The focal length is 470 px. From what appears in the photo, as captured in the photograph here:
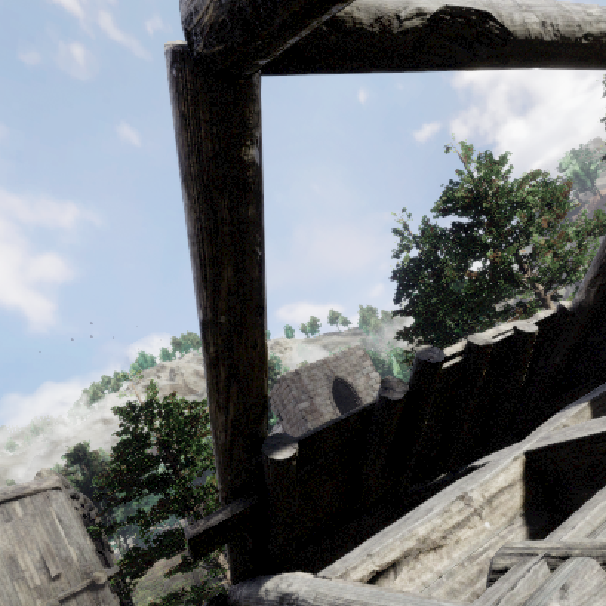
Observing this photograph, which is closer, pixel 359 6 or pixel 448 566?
pixel 359 6

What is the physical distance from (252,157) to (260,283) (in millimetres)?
816

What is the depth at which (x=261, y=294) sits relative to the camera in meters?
3.31

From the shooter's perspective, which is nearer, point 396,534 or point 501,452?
point 396,534

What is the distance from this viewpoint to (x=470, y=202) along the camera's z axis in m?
12.7

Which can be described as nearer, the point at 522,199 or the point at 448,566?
the point at 448,566

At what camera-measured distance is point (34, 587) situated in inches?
443

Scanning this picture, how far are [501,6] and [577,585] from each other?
3536 mm

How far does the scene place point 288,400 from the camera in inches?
1155

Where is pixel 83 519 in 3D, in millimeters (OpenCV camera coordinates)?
(-6499, 6579, 14763)

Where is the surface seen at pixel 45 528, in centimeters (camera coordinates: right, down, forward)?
(-612, 548, 1192)

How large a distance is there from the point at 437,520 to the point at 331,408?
84.4 feet

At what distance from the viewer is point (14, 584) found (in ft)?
36.8

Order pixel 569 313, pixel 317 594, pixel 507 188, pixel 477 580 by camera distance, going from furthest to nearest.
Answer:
pixel 507 188
pixel 569 313
pixel 477 580
pixel 317 594

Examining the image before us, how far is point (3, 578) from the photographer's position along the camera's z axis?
1125 centimetres

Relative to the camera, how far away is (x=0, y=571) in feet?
37.1

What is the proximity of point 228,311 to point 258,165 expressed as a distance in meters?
0.95

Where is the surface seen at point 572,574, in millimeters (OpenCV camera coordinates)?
(883, 890, 1389)

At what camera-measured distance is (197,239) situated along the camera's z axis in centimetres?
296

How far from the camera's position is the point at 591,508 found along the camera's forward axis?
5.87 feet

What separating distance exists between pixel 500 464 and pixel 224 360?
240 centimetres

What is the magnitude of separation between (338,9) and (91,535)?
16.6 m

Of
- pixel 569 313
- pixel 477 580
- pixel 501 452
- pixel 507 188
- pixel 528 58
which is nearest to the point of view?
pixel 477 580
